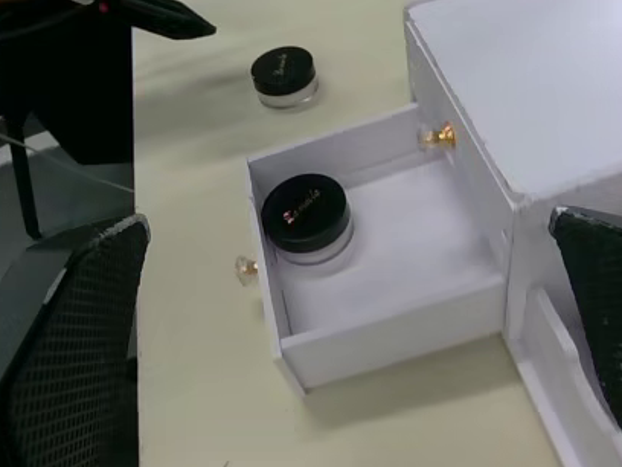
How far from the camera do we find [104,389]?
81mm

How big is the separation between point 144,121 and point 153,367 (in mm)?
237

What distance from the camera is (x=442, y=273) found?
0.350 meters

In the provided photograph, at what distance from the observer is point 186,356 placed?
36.0 centimetres

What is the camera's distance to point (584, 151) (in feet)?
0.804

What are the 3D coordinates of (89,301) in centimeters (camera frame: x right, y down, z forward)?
(-2.8, 0.9, 7.6)

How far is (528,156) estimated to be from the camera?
9.83 inches

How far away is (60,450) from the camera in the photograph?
6.9 cm

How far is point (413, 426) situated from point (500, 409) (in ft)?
0.147

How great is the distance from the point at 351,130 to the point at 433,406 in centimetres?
17.1

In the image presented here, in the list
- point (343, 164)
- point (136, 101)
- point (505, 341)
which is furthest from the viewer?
point (136, 101)

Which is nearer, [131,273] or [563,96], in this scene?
[131,273]

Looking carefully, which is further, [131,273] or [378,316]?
[378,316]

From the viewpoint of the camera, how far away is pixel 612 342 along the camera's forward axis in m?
0.091

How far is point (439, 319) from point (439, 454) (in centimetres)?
6.5

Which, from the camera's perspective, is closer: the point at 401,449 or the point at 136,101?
the point at 401,449

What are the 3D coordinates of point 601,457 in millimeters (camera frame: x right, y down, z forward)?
(115, 88, 244)

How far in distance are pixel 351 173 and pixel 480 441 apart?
181 millimetres

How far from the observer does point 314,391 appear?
33.4 cm

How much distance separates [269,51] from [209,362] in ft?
0.889

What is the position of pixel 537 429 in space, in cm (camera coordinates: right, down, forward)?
(11.1, 9.6, 30.2)

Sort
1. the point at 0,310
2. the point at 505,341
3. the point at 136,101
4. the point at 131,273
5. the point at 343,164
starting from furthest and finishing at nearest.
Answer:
the point at 136,101
the point at 343,164
the point at 505,341
the point at 131,273
the point at 0,310

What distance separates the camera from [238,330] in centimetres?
36.5
